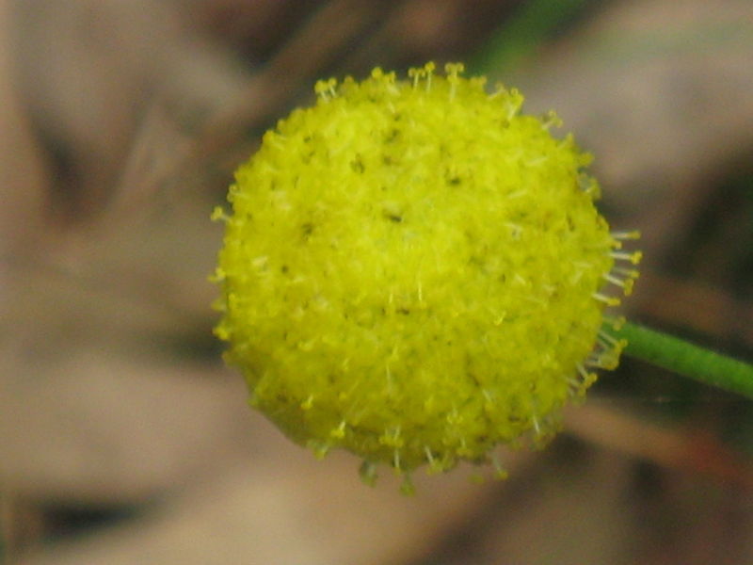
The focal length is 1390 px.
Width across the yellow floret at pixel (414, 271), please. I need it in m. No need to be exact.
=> 0.02 m.
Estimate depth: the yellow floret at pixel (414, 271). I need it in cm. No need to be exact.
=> 6 cm.
